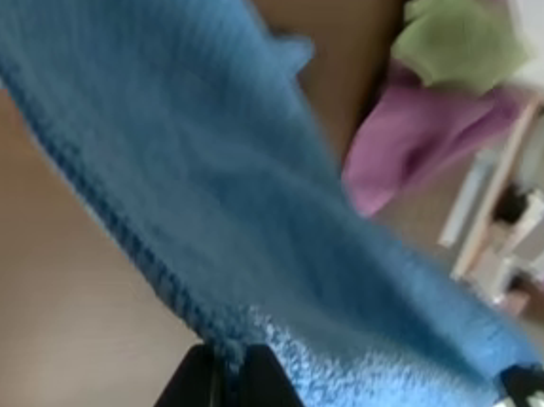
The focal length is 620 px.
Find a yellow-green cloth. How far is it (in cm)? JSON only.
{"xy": [457, 44], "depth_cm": 50.1}
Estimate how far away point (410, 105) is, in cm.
50.8
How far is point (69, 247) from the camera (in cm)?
28.5
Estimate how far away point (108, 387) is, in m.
0.360
